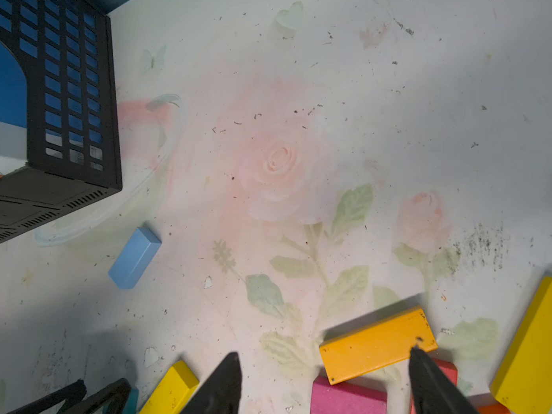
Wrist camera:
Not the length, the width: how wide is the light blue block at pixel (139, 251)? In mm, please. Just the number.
33
